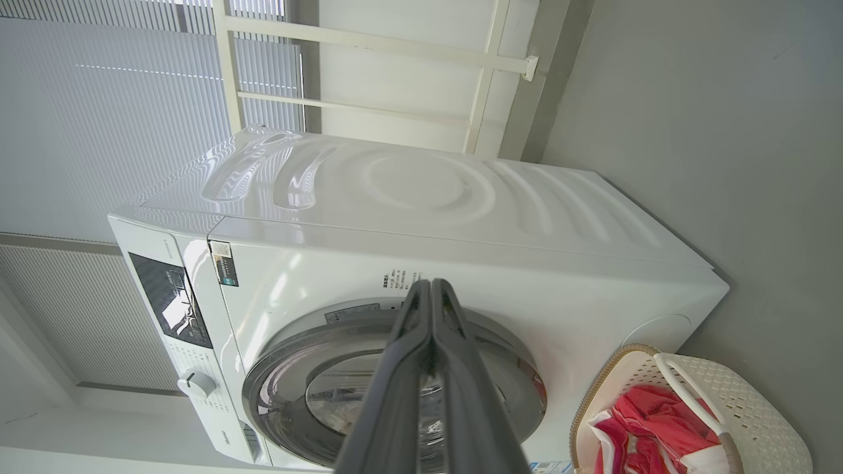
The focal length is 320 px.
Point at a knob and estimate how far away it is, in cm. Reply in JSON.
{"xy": [197, 384], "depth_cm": 54.0}
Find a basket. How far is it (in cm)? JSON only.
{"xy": [762, 443], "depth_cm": 31.6}
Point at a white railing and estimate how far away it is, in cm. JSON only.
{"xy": [229, 24], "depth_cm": 96.2}
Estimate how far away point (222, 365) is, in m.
0.52
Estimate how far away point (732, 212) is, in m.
0.48
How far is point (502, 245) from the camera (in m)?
0.45
